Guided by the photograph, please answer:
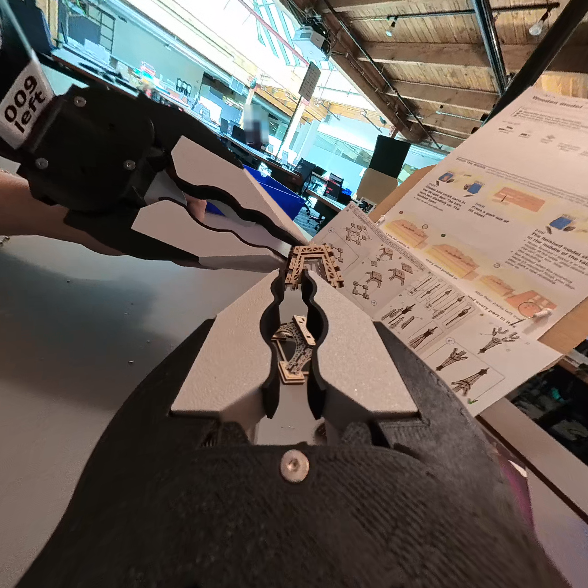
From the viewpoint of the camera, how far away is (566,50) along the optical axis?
9.701 feet

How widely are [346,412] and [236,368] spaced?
0.034m

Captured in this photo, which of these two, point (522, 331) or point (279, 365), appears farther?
point (522, 331)

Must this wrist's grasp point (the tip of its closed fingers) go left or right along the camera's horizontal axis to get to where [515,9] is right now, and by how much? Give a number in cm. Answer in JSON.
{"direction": "right", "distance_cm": 254.7}

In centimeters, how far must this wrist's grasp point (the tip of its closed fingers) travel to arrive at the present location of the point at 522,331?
32.6

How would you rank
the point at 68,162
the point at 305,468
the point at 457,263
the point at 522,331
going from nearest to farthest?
the point at 305,468 < the point at 68,162 < the point at 522,331 < the point at 457,263

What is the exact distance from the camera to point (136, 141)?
140 mm

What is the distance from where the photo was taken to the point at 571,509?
28.4 cm

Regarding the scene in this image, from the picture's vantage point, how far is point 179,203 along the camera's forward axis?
145 millimetres

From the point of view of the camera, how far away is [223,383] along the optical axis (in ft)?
0.230

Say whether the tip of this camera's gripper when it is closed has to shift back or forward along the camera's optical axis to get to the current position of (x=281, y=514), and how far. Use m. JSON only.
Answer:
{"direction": "back", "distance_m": 0.109}

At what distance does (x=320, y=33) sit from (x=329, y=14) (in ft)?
1.637

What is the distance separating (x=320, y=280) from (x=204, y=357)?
0.064m

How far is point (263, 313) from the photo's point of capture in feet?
0.319

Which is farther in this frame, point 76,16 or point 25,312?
point 76,16

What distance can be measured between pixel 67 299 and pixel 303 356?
21.5cm

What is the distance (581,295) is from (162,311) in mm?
481

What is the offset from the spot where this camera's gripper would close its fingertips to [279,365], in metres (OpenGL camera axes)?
(-0.015, -0.088, -0.102)

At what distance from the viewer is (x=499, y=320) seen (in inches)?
11.94

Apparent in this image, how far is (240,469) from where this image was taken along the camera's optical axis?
0.161 feet

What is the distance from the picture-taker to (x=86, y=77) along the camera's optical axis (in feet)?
6.104

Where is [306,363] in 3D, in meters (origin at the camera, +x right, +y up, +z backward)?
(0.014, -0.079, -0.279)

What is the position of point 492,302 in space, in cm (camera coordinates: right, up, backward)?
(26.7, -1.1, -33.3)

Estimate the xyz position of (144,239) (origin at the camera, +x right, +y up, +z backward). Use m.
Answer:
(-0.085, 0.031, -0.141)

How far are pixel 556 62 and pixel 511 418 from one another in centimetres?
493.3

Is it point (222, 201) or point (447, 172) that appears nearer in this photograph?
point (222, 201)

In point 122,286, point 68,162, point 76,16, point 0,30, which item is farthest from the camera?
point 76,16
